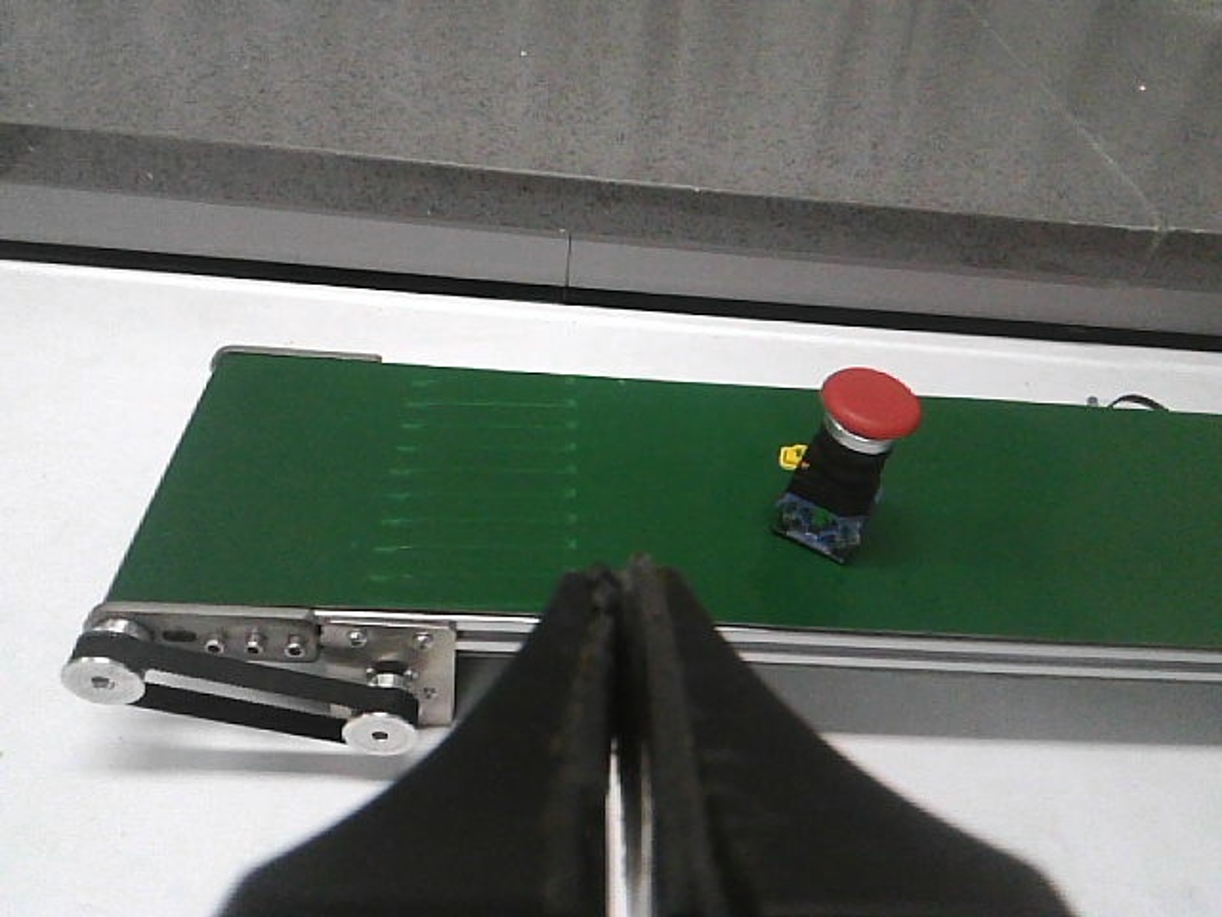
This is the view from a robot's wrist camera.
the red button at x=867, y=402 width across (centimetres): 3.7
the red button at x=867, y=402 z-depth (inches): 14.1
